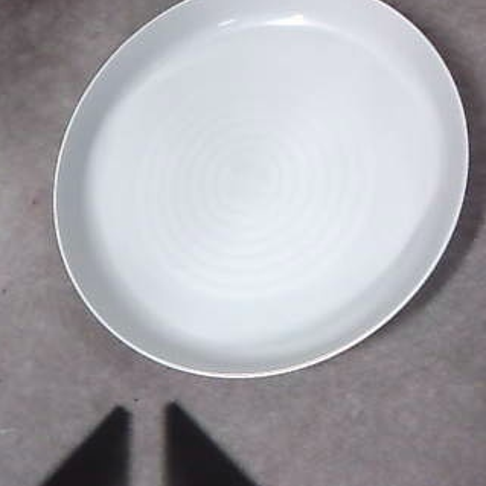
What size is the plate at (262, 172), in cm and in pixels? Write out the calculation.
Physical span ≈ 18.5 cm
Edge pixels: (108, 329), (412, 25)
Apparent span = sqrt((412 - 108)^2 + (329 - 25)^2) = 430 px
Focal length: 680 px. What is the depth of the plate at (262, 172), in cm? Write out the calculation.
Distance = focal length * physical span / apparent span = 680 * 18.5 / 430 = 29.3 cm
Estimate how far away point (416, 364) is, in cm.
27.5
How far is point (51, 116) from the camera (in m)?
0.38
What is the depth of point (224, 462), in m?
0.10
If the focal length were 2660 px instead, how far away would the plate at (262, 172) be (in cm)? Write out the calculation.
Distance = focal length * physical span / apparent span = 2660 * 18.5 / 430 = 114.4 cm
